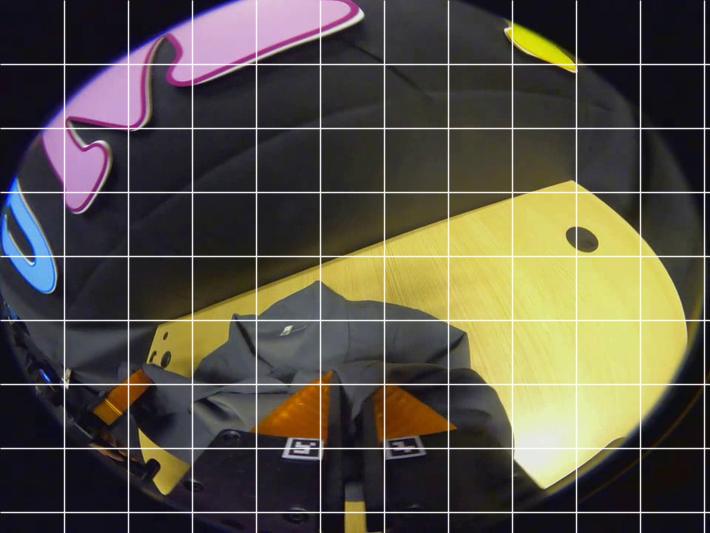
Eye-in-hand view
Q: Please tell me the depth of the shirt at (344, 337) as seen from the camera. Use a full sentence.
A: Relative to the camera, the shirt at (344, 337) sits at a depth of 274 mm.
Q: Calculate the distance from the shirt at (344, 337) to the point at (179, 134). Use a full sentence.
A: The 3D distance between the shirt at (344, 337) and the point at (179, 134) comes to 299 mm.
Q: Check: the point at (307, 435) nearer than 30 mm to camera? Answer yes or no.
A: no
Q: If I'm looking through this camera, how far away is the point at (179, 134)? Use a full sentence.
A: Seen from the camera, the point at (179, 134) lies at a depth of 126 mm.
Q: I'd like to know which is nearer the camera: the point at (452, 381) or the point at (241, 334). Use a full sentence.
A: Between the point at (452, 381) and the point at (241, 334), the lens is nearest to the point at (452, 381).
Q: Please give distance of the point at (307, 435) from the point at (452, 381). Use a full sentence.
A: The estimated distance from the point at (452, 381) to the point at (307, 435) is 94 mm.
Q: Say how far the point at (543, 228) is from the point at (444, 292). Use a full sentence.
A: A string stretched from the point at (543, 228) to the point at (444, 292) would measure 200 mm.
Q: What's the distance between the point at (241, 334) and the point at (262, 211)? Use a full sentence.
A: In the real scene, the point at (241, 334) and the point at (262, 211) are separated by 217 mm, point to point.
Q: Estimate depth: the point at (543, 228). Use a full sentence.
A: Along the camera's viewing axis, the point at (543, 228) is 268 mm out.
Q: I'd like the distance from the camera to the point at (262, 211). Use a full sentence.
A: The distance between the lens and the point at (262, 211) is 242 mm.
